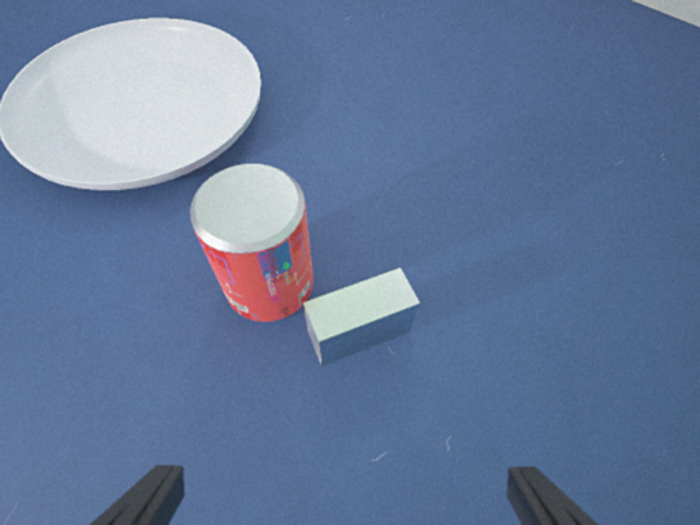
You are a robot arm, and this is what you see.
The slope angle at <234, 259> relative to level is 89 deg.
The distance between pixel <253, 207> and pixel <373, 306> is 10.7 cm.
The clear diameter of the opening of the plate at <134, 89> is 25.6 cm.
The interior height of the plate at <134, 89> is 2.9 cm.
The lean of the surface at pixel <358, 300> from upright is 90 deg.
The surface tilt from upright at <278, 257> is 0 deg.
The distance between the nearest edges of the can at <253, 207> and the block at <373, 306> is 1.9 cm.
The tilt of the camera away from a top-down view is 32 deg.
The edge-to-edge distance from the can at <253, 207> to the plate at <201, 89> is 9.5 cm.
